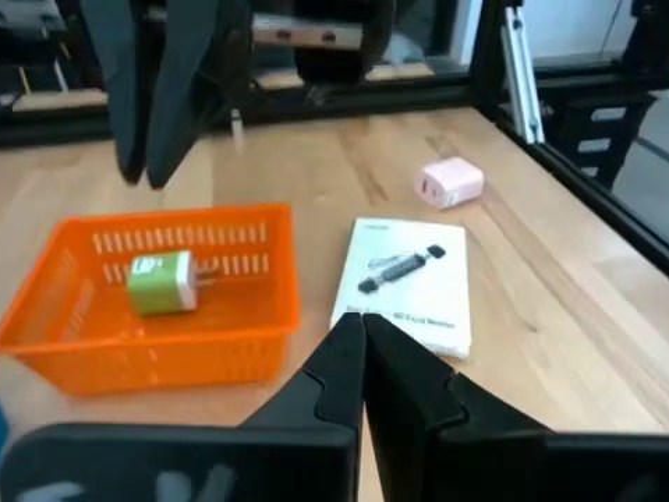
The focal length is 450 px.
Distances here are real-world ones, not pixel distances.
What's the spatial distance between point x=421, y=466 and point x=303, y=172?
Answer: Approximately 410 mm
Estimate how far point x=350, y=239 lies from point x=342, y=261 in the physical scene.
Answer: Approximately 29 mm
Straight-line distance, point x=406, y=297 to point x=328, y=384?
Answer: Approximately 233 mm
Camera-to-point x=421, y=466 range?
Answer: Approximately 62 mm
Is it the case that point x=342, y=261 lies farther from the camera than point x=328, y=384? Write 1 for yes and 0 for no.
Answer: 1
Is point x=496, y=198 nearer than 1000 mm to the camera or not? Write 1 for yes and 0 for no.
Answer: 1
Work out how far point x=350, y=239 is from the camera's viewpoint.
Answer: Approximately 371 mm
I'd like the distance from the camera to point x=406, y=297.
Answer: Approximately 297 mm
